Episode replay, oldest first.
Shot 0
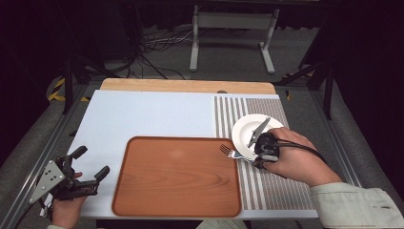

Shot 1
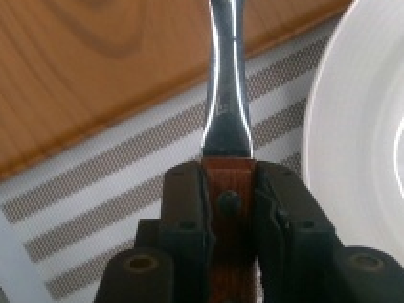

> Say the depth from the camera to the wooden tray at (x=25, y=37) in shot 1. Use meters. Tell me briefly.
0.198 m or so.
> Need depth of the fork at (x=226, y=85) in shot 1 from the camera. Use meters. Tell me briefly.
0.111 m or so.
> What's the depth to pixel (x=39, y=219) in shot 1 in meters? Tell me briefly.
0.205 m from the camera.
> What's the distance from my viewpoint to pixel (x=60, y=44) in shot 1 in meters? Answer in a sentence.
It's 0.200 m away.
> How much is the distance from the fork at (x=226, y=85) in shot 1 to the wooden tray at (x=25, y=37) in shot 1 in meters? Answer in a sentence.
I'd say 0.131 m.
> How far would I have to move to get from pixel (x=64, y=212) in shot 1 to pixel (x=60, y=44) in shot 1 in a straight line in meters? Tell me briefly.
Around 0.081 m, point to point.
